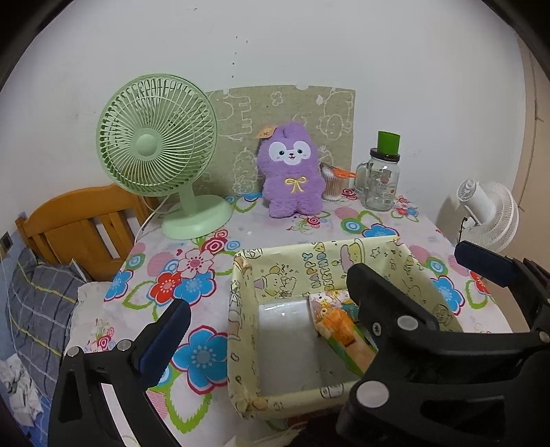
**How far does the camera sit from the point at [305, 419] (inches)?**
around 5.7 inches

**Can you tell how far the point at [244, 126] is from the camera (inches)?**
around 18.1 inches

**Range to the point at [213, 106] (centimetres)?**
around 41.9 centimetres

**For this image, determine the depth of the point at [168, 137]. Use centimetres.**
around 25.5 centimetres

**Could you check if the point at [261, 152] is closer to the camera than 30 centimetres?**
no

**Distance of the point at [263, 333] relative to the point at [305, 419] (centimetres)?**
around 11.6 centimetres

